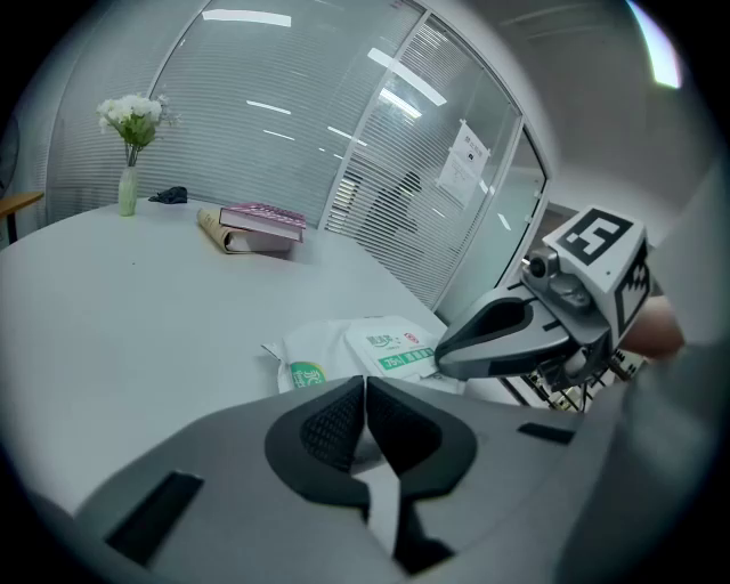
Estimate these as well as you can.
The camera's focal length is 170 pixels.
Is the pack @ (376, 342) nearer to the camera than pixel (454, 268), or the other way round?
The pack @ (376, 342).
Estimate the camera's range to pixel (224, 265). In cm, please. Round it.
23 centimeters.
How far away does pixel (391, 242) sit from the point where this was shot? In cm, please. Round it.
101 centimeters.
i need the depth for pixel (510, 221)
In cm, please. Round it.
151 centimeters.
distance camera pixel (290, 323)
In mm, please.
190 millimeters.
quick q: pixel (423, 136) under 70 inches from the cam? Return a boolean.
True
